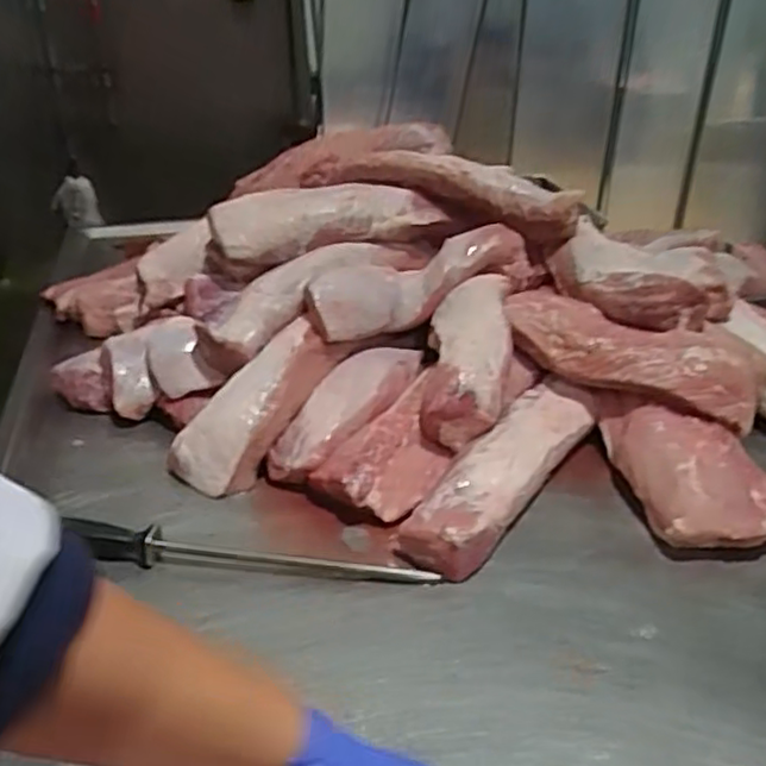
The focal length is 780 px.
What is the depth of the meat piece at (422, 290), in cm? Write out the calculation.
Opposite edges: (311, 316), (526, 254)
True size ≈ 31.9 cm
Apparent size = √((526 − 311)² + (316 − 254)²) = 224 px
Depth = focal length × true size ÷ apparent size = 780 × 31.9 ÷ 224 = 111.1 cm
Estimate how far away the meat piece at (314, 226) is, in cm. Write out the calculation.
Opposite edges: (217, 246), (437, 205)
True size ≈ 33.4 cm
Apparent size = √((437 − 217)² + (246 − 205)²) = 224 px
Depth = focal length × true size ÷ apparent size = 780 × 33.4 ÷ 224 = 116.3 cm
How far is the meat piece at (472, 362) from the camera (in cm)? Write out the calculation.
Opposite edges: (479, 275), (458, 451)
True size ≈ 23.4 cm
Apparent size = √((479 − 458)² + (451 − 275)²) = 177 px
Depth = focal length × true size ÷ apparent size = 780 × 23.4 ÷ 177 = 103.1 cm
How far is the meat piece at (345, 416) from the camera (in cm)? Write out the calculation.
Opposite edges: (270, 479), (420, 350)
True size ≈ 25.6 cm
Apparent size = √((420 − 270)² + (479 − 350)²) = 198 px
Depth = focal length × true size ÷ apparent size = 780 × 25.6 ÷ 198 = 100.8 cm
